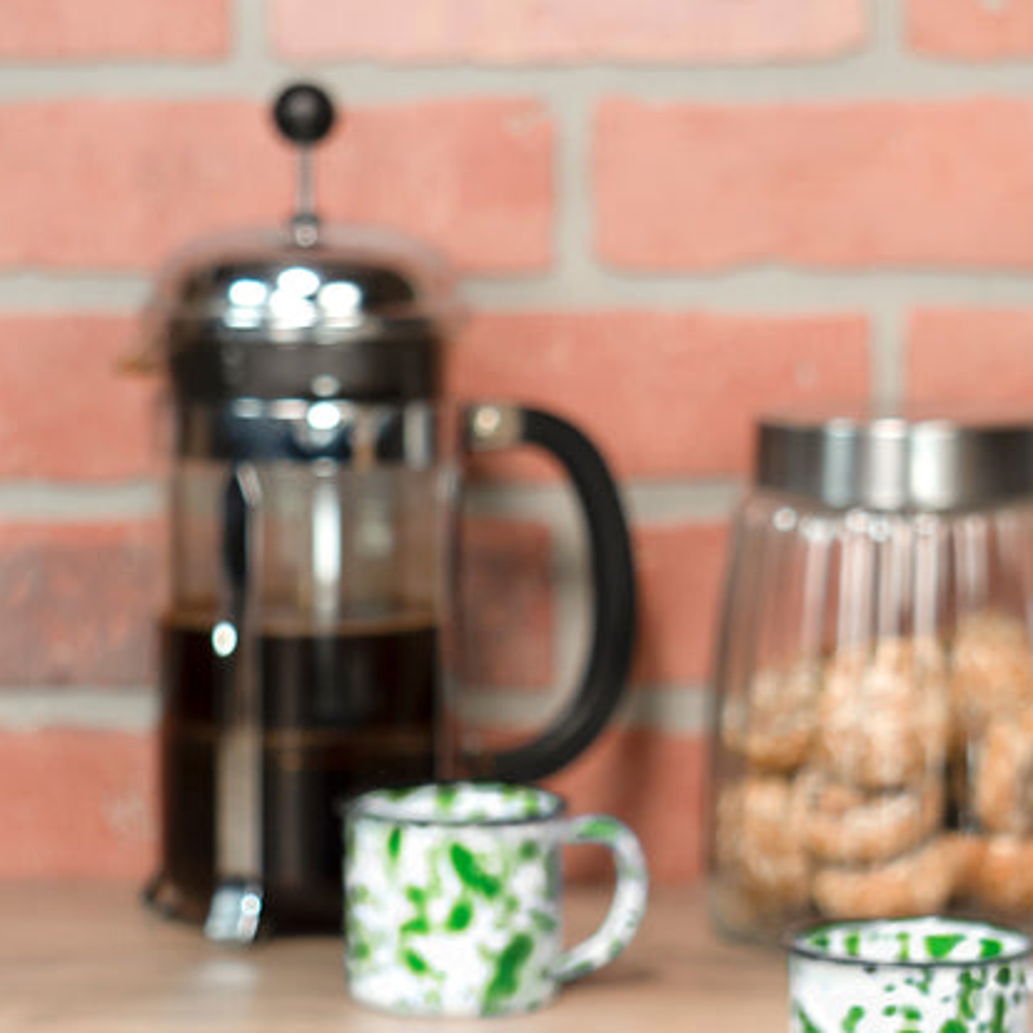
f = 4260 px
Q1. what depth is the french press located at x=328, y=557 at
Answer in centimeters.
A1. 137.1cm

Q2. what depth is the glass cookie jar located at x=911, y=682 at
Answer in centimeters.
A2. 132.8cm

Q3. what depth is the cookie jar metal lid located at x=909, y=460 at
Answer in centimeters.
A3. 133.4cm

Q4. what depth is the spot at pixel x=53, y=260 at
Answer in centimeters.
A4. 146.1cm

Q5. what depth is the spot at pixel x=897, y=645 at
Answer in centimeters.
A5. 133.4cm

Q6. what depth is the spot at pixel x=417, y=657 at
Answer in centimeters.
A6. 138.3cm

